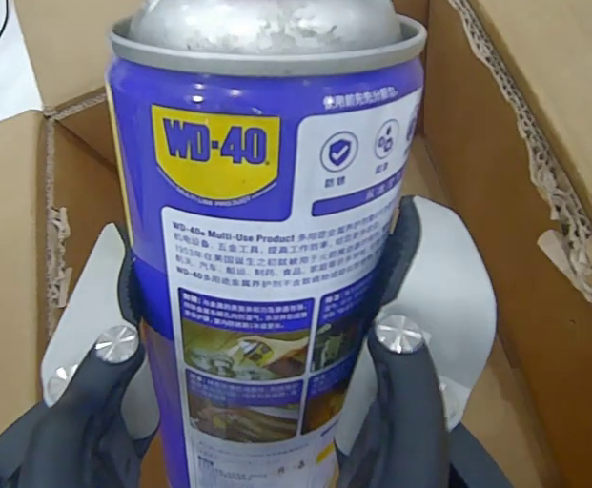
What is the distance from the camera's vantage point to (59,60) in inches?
9.55

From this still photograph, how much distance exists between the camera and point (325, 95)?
0.073m

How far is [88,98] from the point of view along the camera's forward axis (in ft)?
0.805

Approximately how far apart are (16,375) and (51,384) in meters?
0.143

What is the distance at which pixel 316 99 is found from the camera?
0.239 feet

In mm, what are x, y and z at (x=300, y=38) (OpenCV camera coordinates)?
(0, -34, 74)

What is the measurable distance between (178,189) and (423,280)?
5.1 cm

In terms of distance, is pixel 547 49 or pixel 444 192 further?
pixel 444 192

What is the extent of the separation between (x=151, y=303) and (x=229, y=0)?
6.7 cm

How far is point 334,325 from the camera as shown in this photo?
0.104 metres

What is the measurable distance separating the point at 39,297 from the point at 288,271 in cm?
17.3

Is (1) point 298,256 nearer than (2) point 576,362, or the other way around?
(1) point 298,256

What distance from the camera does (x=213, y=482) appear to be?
0.131m

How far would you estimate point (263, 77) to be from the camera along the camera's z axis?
0.071m

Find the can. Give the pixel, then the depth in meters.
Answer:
(256, 155), 0.076 meters

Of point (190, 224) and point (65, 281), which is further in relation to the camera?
point (65, 281)

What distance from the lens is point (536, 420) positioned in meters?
0.286

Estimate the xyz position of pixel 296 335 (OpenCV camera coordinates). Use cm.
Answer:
(-0.1, 2.0, 10.0)
